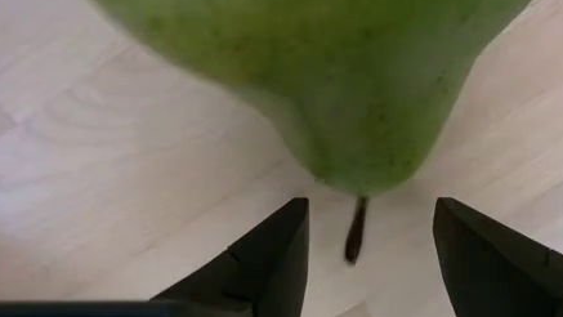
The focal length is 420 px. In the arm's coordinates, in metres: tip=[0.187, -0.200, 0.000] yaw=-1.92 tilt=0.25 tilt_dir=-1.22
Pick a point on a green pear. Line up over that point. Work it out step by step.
Green pear: at (334, 9)
Going straight down, the gripper lands at: (348, 196)
Offset right in the image ≈ -0.019 m
Offset up in the image ≈ 0.046 m
Image right, in the arm's axes = (cos(yaw), sin(yaw)) = (cos(-1.92), sin(-1.92)) = (-0.342, -0.940)
Image up, in the arm's axes = (-sin(yaw), cos(yaw)) = (0.940, -0.342)
Move = offset right · image right + offset up · image up = -0.019 · (-0.342, -0.940) + 0.046 · (0.940, -0.342) = (0.050, 0.002) m
Goal = tip + move = (0.187, -0.200) + (0.050, 0.002) = (0.237, -0.198) m
Length of the move = √(0.050² + 0.002²) = 0.050 m
Lined up to begin with (within 0.02 m)? 0.050 ≥ 0.02, so no
